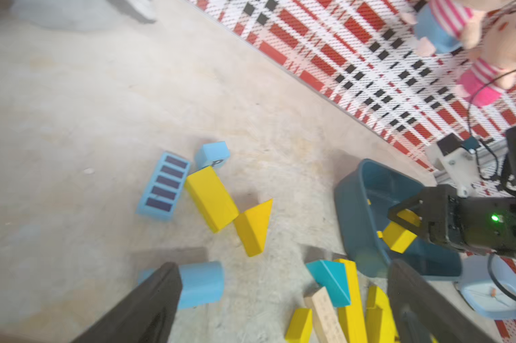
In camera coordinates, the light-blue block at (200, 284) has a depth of eighteen centimetres.
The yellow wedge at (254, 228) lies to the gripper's left.
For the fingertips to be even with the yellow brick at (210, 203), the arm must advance twelve centimetres.
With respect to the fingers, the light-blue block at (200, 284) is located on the left.
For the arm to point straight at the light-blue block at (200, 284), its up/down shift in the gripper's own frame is nine centimetres down.
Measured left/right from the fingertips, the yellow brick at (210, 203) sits seven centimetres left.
